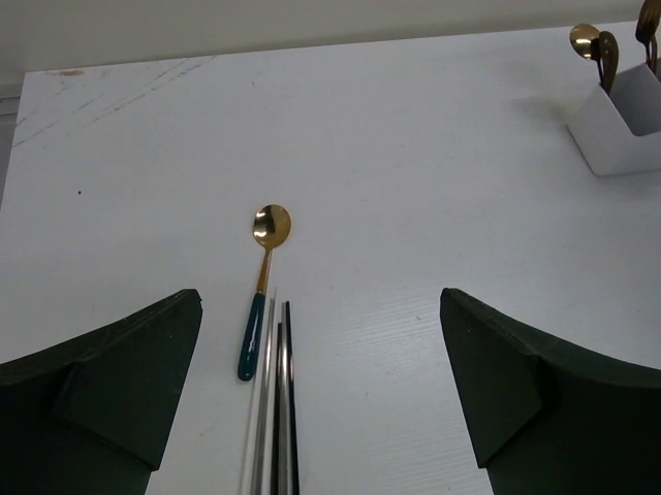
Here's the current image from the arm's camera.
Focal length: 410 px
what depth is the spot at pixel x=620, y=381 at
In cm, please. 6.3 centimeters
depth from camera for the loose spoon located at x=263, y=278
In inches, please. 16.4 inches
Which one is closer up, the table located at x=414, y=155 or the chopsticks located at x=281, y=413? The chopsticks
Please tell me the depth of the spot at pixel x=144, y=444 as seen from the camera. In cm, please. 10.7 centimeters
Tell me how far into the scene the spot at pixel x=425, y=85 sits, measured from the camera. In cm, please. 56.0 centimeters
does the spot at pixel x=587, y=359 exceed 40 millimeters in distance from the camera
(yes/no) Yes
